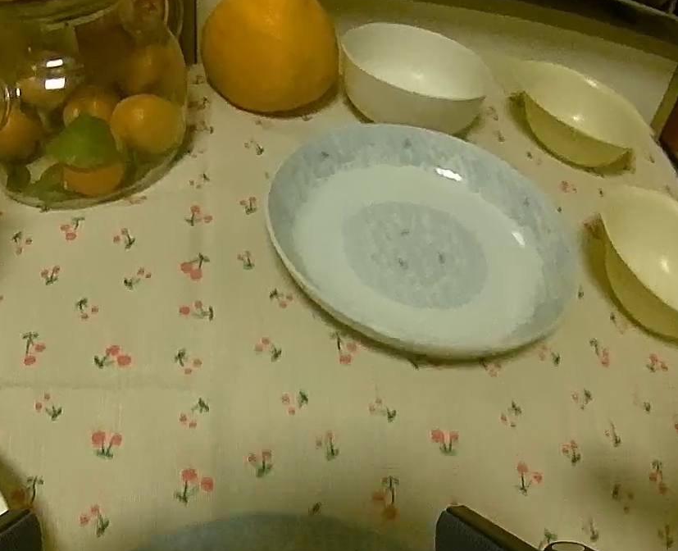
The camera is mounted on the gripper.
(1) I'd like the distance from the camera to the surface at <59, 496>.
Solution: Roughly 212 millimeters.
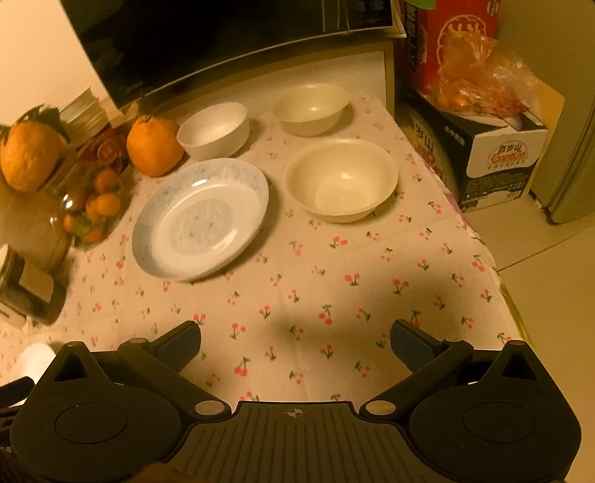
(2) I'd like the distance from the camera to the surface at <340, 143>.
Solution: Roughly 308 millimeters.
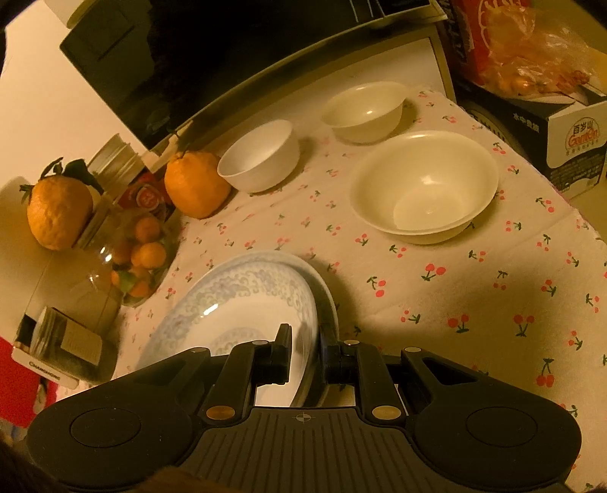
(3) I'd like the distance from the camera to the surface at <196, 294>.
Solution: Roughly 209 millimeters.
